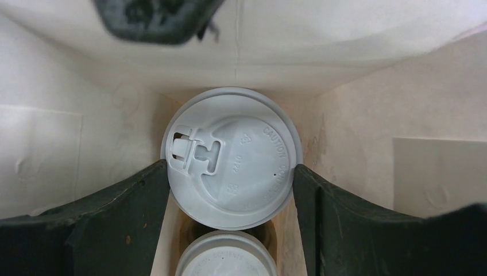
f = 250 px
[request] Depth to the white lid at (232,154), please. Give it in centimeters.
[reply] 14.5 centimeters
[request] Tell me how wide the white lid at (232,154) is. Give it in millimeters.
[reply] 78 millimeters
